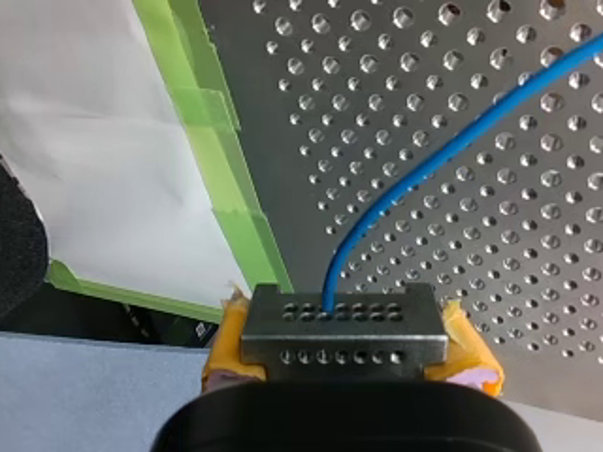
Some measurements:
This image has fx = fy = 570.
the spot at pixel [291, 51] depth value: 0.281 m.
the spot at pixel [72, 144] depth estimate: 0.442 m.
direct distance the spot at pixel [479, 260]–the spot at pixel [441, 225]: 0.032 m.
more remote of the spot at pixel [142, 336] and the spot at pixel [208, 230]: The spot at pixel [142, 336].
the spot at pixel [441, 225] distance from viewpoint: 0.312 m.
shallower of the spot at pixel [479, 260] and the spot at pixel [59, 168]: The spot at pixel [479, 260].
